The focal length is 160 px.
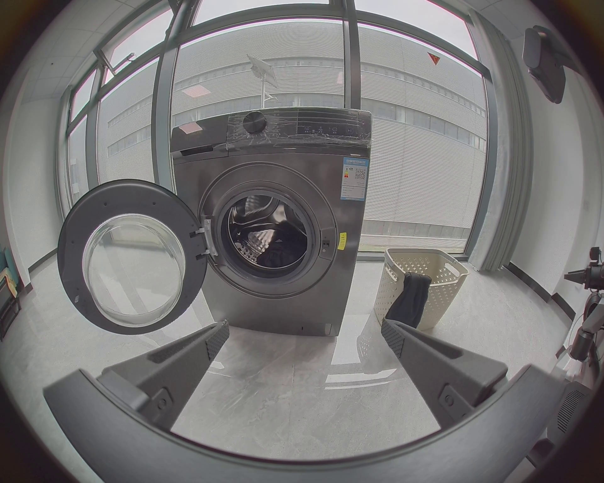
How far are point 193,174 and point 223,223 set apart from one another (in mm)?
180

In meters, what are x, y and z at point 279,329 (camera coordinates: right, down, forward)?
(-0.099, 0.387, 0.655)

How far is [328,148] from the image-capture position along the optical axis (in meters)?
0.369

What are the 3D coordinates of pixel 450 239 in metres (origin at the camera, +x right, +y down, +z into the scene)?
(1.498, -0.012, 1.286)

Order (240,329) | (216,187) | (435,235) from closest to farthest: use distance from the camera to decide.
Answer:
(216,187)
(240,329)
(435,235)

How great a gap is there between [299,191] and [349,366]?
0.674m

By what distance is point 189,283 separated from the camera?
18.02 inches

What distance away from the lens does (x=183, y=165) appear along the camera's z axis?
0.406 m

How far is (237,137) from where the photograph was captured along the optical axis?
0.363 meters

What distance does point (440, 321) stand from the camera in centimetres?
67.5

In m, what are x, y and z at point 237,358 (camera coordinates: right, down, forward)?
(-0.267, 0.484, 0.552)

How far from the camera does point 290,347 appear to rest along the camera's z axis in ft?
2.043

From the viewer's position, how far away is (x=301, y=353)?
1.962 ft

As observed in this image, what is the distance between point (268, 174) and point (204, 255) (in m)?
0.334

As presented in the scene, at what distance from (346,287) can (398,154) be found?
3.677 feet

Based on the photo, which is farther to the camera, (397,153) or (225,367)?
(397,153)

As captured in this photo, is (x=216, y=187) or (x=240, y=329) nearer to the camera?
(x=216, y=187)

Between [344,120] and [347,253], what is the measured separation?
0.369m

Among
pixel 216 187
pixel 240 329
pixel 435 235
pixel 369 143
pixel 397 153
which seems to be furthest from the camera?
pixel 435 235

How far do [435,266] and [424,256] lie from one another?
9.9 centimetres

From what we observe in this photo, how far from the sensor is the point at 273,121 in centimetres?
34.9

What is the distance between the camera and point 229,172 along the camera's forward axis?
0.412 m

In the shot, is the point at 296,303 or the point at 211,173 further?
the point at 296,303
